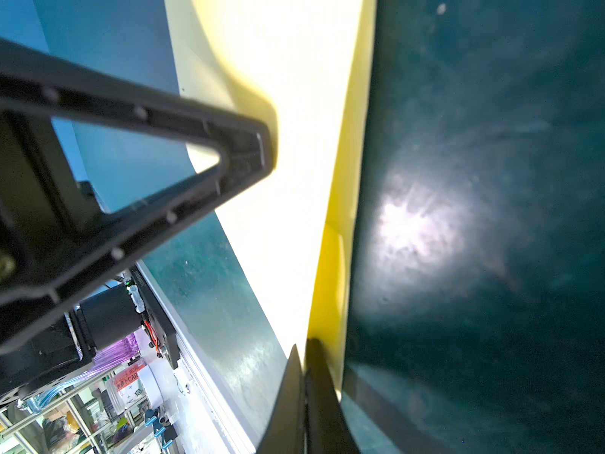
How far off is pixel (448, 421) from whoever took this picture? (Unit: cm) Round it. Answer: 6 centimeters.
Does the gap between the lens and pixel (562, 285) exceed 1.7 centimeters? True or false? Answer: True.
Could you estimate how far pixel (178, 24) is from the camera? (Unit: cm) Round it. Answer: 9 centimeters.
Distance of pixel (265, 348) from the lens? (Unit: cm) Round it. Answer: 13 centimeters.
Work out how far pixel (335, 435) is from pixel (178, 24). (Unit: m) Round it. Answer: 0.13 meters.
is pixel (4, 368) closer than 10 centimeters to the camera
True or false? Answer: False.
